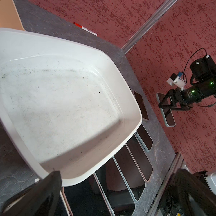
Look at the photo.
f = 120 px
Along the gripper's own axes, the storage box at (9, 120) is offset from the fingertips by 140 mm left, 5 mm up and 69 mm forward.
